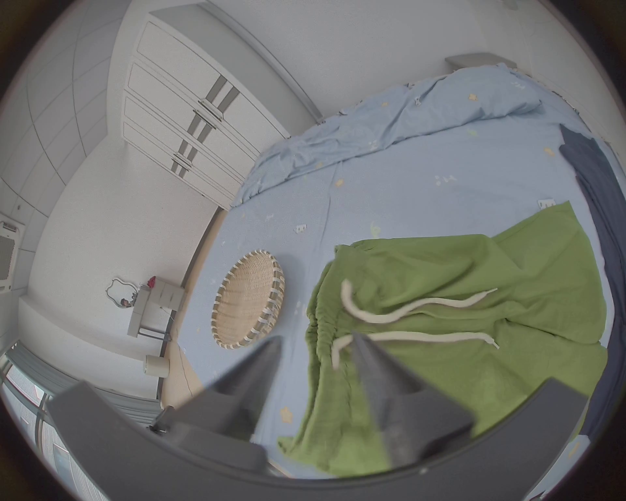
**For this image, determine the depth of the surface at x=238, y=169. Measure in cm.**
143.4

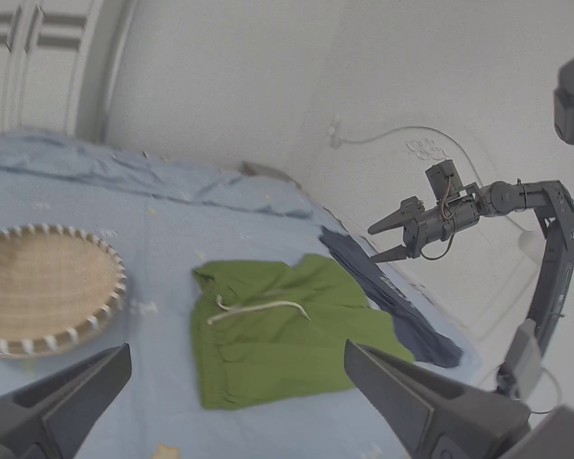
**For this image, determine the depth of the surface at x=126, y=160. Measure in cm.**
73.3

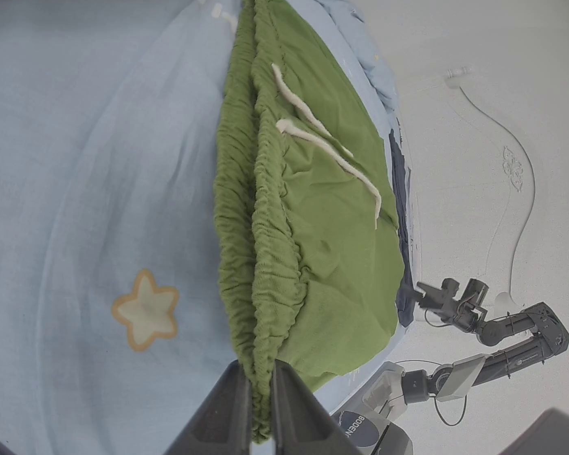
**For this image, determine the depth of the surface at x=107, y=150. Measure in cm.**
7.5

